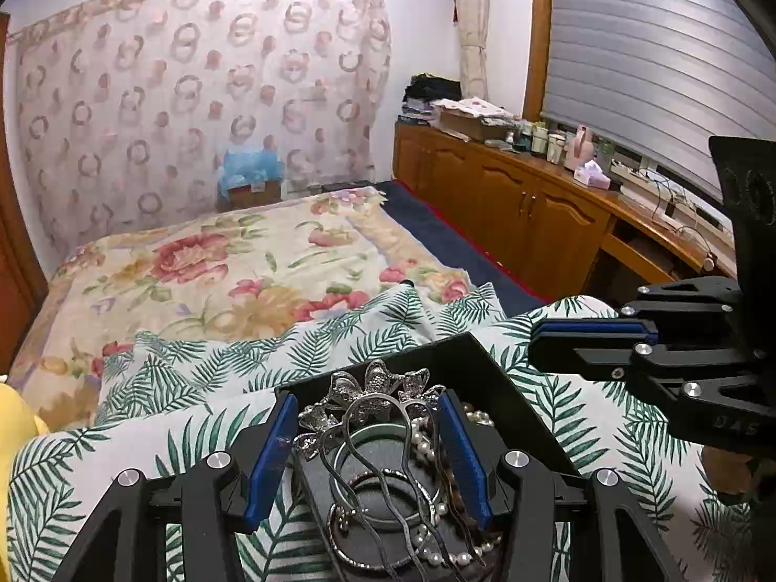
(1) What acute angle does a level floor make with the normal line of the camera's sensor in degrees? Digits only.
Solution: 38
